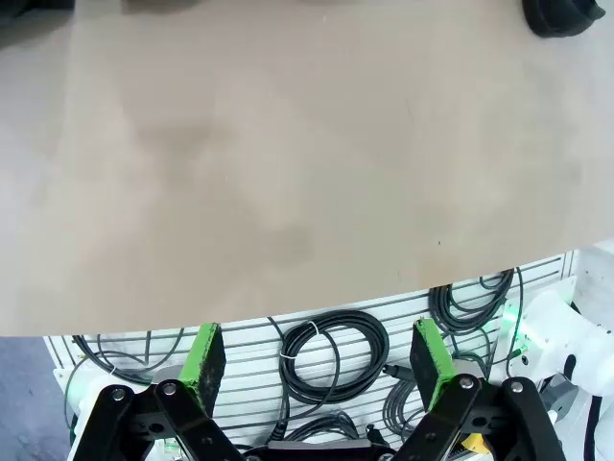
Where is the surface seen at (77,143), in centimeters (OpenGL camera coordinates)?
(-20.9, 8.3, -26.0)

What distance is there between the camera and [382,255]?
1.129 feet

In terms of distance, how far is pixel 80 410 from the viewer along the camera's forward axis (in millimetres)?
461

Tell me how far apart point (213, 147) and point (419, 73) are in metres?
0.207

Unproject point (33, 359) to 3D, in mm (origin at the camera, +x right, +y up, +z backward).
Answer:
(-1306, -598, -1205)

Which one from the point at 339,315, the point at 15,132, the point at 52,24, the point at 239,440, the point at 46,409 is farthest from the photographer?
the point at 46,409

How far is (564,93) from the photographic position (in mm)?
335

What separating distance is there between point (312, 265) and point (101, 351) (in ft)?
1.241

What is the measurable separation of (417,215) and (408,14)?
0.669 feet

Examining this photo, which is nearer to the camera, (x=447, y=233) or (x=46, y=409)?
(x=447, y=233)

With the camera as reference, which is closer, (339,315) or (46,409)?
(339,315)

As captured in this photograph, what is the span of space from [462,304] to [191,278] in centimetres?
46.4

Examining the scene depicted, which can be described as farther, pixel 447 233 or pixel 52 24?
pixel 447 233

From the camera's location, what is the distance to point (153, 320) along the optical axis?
31.9cm

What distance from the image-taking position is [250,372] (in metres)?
0.521

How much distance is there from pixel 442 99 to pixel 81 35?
35.5cm

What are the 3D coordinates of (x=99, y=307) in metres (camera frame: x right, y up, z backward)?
(-0.211, -0.075, -0.304)

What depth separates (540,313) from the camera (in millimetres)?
558

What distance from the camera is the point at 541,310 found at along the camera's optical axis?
1.848 ft

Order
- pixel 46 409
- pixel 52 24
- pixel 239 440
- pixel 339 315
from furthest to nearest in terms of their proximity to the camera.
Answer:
pixel 46 409 → pixel 239 440 → pixel 339 315 → pixel 52 24

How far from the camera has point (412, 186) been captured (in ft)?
1.082

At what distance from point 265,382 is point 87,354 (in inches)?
11.54

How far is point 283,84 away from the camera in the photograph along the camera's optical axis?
28.2cm
